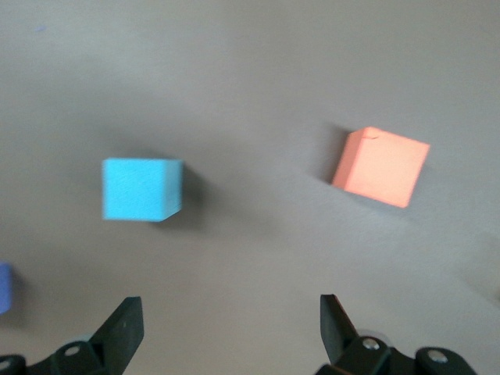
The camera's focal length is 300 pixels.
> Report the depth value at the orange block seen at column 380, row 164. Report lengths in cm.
27.8 cm
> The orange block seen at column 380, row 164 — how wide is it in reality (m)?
0.075 m
